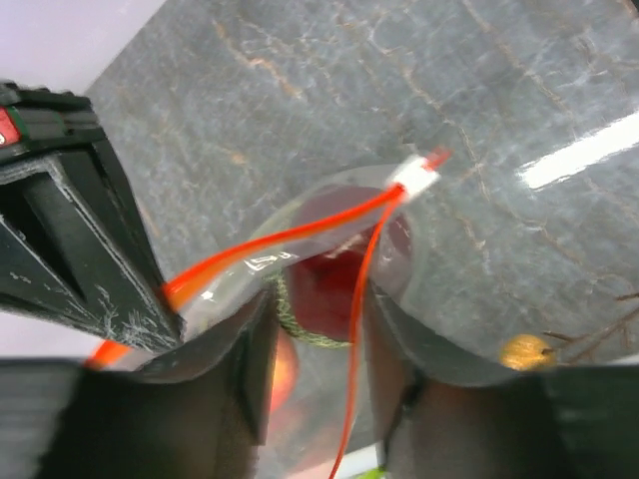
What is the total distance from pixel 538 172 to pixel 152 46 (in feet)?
1.706

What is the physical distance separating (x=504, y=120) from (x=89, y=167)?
0.991ft

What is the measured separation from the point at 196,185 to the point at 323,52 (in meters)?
0.223

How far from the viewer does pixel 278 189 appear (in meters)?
0.429

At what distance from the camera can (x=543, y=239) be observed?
30.0 centimetres

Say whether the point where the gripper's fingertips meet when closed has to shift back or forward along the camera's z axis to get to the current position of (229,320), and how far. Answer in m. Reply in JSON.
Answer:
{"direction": "back", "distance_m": 0.046}

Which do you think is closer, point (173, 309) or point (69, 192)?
point (69, 192)

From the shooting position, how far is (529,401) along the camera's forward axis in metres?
0.034

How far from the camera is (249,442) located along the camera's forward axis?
8.9 cm

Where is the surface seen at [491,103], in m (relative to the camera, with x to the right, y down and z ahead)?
(0.137, -0.113, 0.321)

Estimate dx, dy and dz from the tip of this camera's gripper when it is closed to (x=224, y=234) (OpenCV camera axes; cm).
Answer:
(-11.9, -2.7, 31.8)

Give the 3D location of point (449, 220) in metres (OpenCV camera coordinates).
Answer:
(0.107, -0.018, 0.336)

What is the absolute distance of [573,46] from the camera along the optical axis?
292mm

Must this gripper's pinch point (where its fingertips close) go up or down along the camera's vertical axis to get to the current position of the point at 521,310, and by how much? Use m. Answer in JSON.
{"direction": "down", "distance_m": 0.037}

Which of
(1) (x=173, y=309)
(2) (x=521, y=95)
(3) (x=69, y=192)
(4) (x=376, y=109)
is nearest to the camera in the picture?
(3) (x=69, y=192)

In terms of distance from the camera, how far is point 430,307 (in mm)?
343

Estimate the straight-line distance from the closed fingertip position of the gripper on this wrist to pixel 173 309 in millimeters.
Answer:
57

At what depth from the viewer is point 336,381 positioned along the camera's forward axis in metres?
0.388

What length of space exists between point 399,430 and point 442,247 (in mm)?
279

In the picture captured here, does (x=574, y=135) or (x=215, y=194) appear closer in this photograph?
(x=574, y=135)

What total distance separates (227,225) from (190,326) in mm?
319

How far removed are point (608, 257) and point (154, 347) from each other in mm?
301

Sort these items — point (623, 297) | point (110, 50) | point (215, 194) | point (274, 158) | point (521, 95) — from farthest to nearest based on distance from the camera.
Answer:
point (110, 50) > point (215, 194) > point (274, 158) > point (521, 95) > point (623, 297)

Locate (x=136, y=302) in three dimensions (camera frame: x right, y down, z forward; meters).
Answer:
(-0.068, 0.022, 0.140)

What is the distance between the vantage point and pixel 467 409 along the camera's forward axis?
48 mm

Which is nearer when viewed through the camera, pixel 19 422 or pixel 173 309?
pixel 19 422

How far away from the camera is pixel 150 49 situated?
544 millimetres
